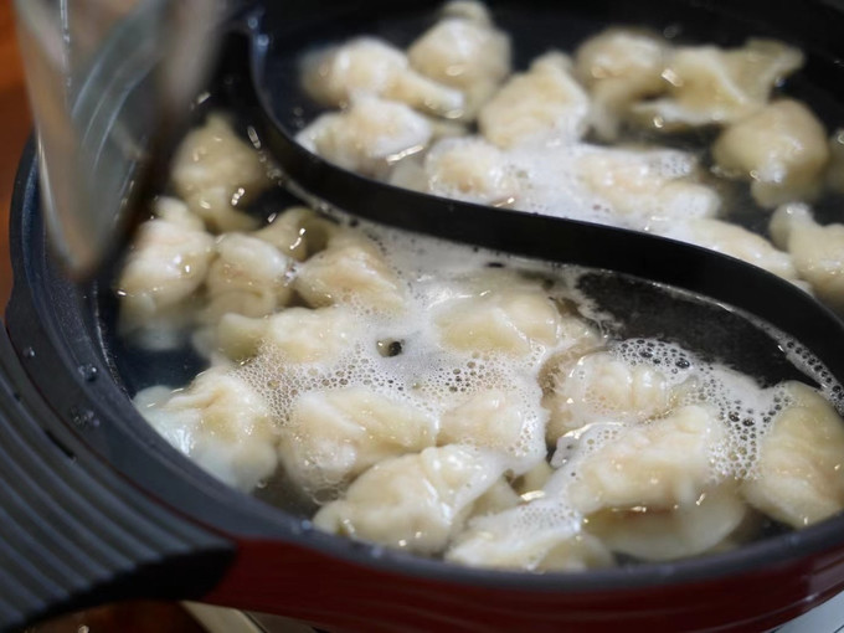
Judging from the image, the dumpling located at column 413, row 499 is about 0.058 m long.
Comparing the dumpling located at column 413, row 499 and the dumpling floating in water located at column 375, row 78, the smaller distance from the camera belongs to the dumpling.
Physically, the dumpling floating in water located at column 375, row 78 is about 0.066 m in length.
